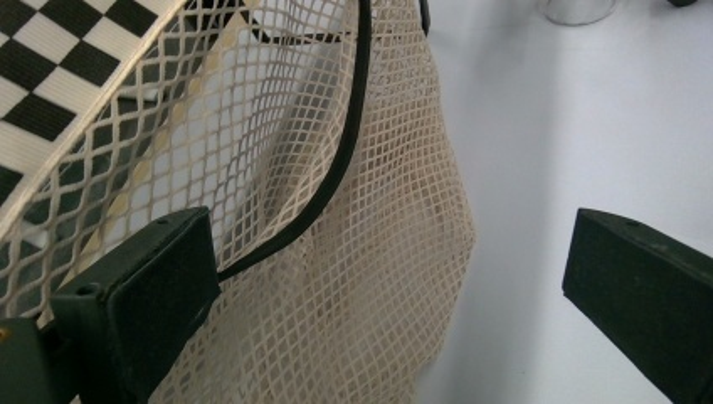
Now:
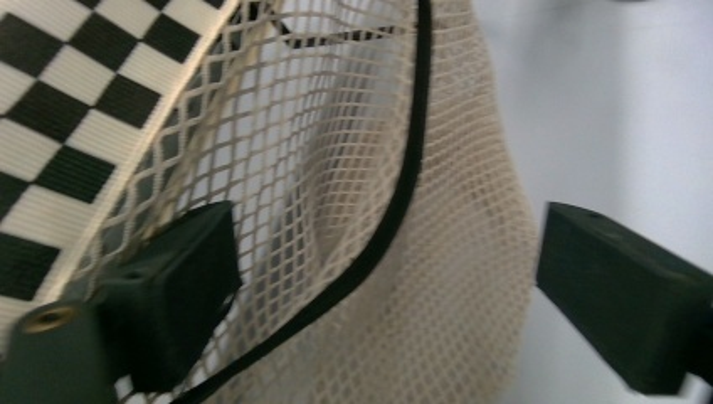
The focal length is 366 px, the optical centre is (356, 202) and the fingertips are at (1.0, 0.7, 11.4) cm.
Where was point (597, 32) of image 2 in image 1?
[538, 50]
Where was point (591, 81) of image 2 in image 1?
[529, 93]
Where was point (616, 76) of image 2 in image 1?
[550, 90]
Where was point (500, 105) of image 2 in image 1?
[443, 107]
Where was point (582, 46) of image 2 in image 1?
[524, 61]
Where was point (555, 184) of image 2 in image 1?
[494, 184]
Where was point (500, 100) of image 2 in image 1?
[443, 103]
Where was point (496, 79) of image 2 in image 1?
[440, 83]
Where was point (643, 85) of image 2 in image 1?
[572, 99]
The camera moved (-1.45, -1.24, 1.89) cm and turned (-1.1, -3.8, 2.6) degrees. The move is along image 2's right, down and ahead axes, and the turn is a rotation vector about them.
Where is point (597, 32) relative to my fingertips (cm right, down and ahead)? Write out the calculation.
Same point in image 1: (538, 50)
Lens distortion: small
Corrected for the turn = (538, 50) rotated by (1.1, 3.8, -2.6) degrees = (563, 27)
Parallax in x = 563 - 597 = -34 px
Pixels from centre = 563 - 356 = 207 px
Depth = (focal length * move right - pixels from centre * move ahead) / parallax = (366 * (-1.45) - 207 * 1.89) / (-34) = (-530.7 - 391.23) / (-34) = -921.93 / (-34) = 27.1 cm
Right of the camera ≈ 18.0 cm
Down from the camera ≈ -12.7 cm
Offset = (right, down, depth) - fingertips = (18.0, -12.7, 27.1) - (1.0, 0.7, 11.4) = (17.0, -13.4, 15.7) cm
Is that point where the fingertips would close? no
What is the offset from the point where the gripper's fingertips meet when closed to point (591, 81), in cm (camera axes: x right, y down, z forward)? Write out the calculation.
Same point in image 1: (529, 93)
Lens distortion: small
Corrected for the turn = (529, 93) rotated by (1.1, 3.8, -2.6) degrees = (555, 73)
Parallax in x = 555 - 591 = -36 px
Pixels from centre = 555 - 356 = 199 px
Depth = (focal length * move right - pixels from centre * move ahead) / parallax = (366 * (-1.45) - 199 * 1.89) / (-36) = (-530.7 - 376.11) / (-36) = -906.81 / (-36) = 25.2 cm
Right of the camera = (x - centre x) * depth / focal length = (591 - 356) * 25.2 / 366 = 16.2 cm
Down from the camera = (y - centre y) * depth / focal length = (81 - 202) * 25.2 / 366 = -8.3 cm
Offset = (right, down, depth) - fingertips = (16.2, -8.3, 25.2) - (1.0, 0.7, 11.4) = (15.2, -9.0, 13.8) cm
Is that point where the fingertips would close? no
